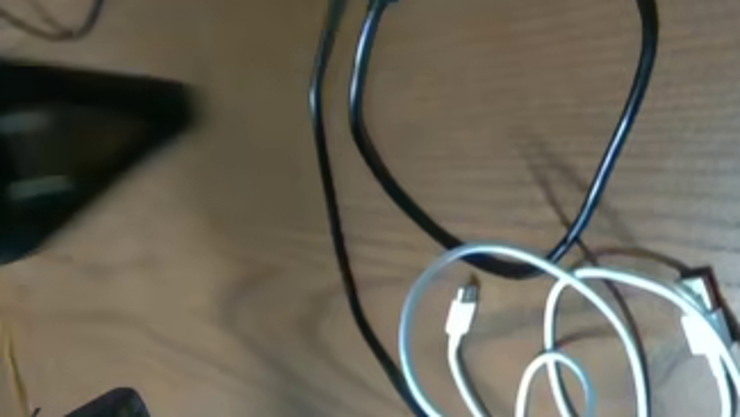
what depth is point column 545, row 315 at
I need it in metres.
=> about 0.285 metres
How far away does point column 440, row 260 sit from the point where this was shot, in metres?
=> about 0.325 metres
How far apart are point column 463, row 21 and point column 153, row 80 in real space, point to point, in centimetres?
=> about 11.5 centimetres
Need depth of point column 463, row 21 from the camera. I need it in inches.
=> about 11.2 inches
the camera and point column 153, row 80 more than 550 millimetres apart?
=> no
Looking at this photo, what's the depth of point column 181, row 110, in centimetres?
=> about 28.2 centimetres
